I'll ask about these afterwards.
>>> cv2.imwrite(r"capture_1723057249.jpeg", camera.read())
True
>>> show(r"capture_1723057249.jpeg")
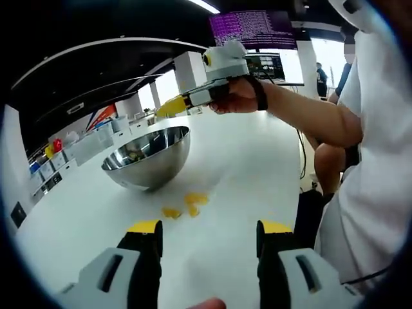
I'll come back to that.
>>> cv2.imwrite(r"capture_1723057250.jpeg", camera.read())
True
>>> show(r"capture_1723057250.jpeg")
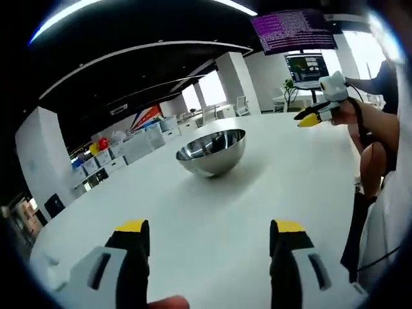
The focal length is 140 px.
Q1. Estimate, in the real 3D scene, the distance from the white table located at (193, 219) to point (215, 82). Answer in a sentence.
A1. The 3D distance between the white table located at (193, 219) and point (215, 82) comes to 5488 mm.

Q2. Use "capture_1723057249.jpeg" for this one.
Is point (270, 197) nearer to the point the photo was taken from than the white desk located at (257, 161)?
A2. yep

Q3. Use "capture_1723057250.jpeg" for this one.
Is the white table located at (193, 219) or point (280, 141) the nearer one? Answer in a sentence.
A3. Of the two, the white table located at (193, 219) and point (280, 141), the one nearest the camera is the white table located at (193, 219).

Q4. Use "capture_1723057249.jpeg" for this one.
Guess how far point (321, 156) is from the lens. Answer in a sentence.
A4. Point (321, 156) is at a depth of 493 mm.

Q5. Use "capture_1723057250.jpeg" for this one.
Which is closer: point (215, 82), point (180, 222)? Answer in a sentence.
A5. Between point (215, 82) and point (180, 222), the one that comes first in depth is point (180, 222).

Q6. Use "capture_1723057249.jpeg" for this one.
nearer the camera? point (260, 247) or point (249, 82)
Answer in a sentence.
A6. Of the two, point (260, 247) and point (249, 82), the one nearest the camera is point (260, 247).

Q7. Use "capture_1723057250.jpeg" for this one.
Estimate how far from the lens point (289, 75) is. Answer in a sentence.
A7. The camera sees point (289, 75) at a depth of 3157 mm.

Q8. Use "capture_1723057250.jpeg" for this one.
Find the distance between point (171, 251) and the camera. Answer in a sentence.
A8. Point (171, 251) sits 183 mm from the camera.

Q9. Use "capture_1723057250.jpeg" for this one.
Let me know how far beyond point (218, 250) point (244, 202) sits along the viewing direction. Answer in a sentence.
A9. The distance from the camera to point (244, 202) minus the distance to point (218, 250) comes out to 80 mm.

